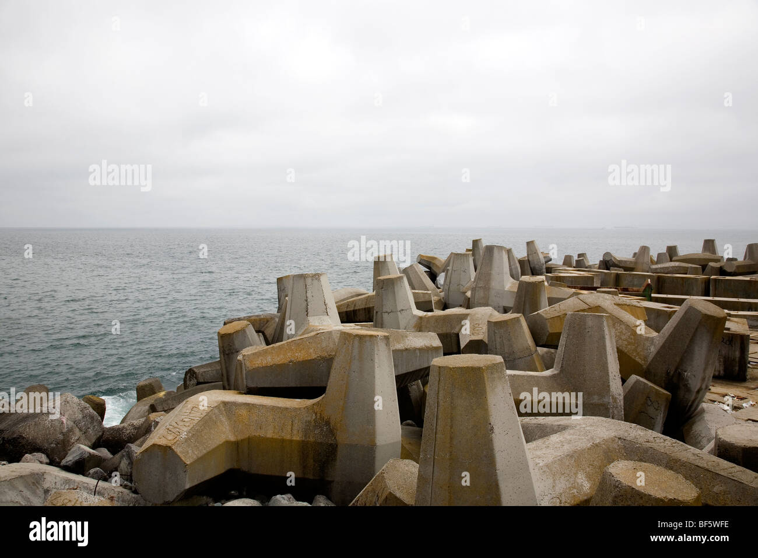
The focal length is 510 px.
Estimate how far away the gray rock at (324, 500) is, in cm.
403.1
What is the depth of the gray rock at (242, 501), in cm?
370.9
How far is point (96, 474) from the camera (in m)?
5.242
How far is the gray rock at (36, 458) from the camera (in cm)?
563.1
